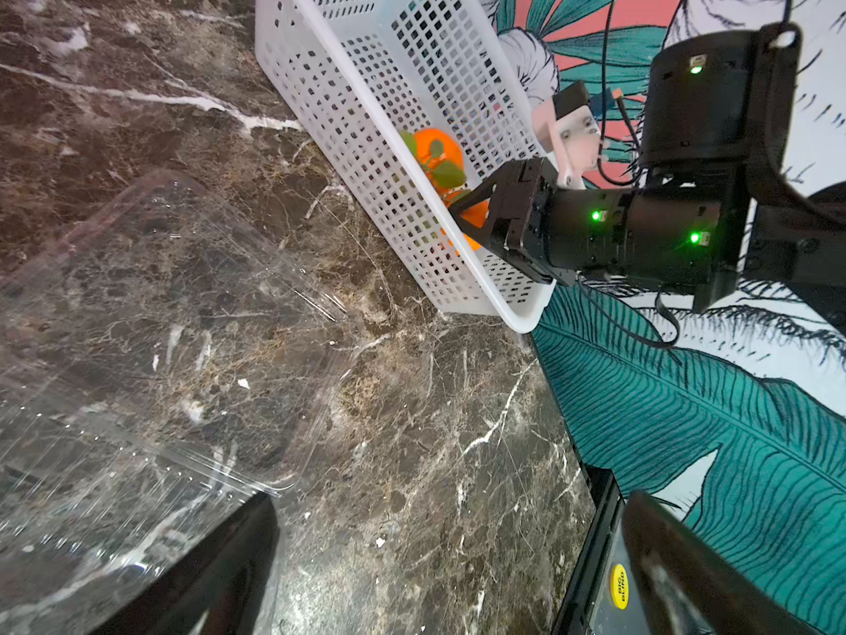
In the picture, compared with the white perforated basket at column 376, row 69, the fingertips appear lower.
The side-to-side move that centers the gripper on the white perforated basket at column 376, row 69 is 0.077 m left.
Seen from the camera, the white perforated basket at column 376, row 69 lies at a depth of 0.393 m.
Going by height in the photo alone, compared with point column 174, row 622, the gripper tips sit higher.
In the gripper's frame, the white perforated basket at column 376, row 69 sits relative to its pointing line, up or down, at 0.130 m up.
